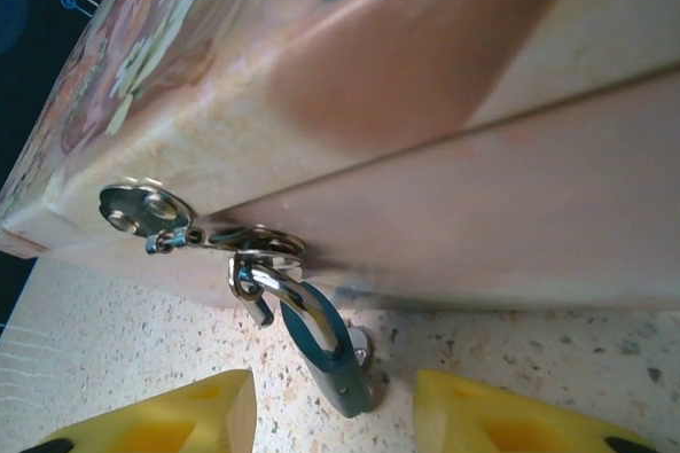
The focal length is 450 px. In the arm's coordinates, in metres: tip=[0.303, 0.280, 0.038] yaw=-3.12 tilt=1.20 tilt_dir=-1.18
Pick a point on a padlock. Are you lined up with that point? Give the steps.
Padlock: at (328, 343)
Going straight down, the gripper lands at: (414, 413)
Gap right in the picture ≈ 0.002 m
Gap up in the picture ≈ 0.010 m
Picture right, in the arm's axes = (cos(yaw), sin(yaw)) = (cos(-3.12), sin(-3.12)) = (-1.000, -0.022)
Picture up, in the arm's axes = (-sin(yaw), cos(yaw)) = (0.022, -1.000)
Move = gap right * picture right + gap up * picture up = 0.002 * (-1.000, -0.022) + 0.010 * (0.022, -1.000) = (-0.002, -0.010) m
New position = tip + move = (0.303, 0.280) + (-0.002, -0.010) = (0.301, 0.270) m
Distance to move = sqrt((-0.002)^2 + (-0.010)^2) = 0.010 m
Lined up (within 0.02 m)? 0.010 < 0.02, so yes
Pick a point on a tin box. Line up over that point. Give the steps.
Tin box: at (440, 71)
Going straight down, the gripper lands at: (414, 413)
Gap right in the picture ≈ 0.055 m
Gap up in the picture ≈ 0.013 m
Picture right, in the arm's axes = (cos(yaw), sin(yaw)) = (cos(-3.12), sin(-3.12)) = (-1.000, -0.022)
Picture up, in the arm's axes = (-sin(yaw), cos(yaw)) = (0.022, -1.000)
Move = gap right * picture right + gap up * picture up = 0.055 * (-1.000, -0.022) + 0.013 * (0.022, -1.000) = (-0.055, -0.014) m
New position = tip + move = (0.303, 0.280) + (-0.055, -0.014) = (0.248, 0.266) m
Distance to move = sqrt((-0.055)^2 + (-0.014)^2) = 0.057 m
Lined up to begin with (within 0.02 m)? 0.057 >= 0.02, so no
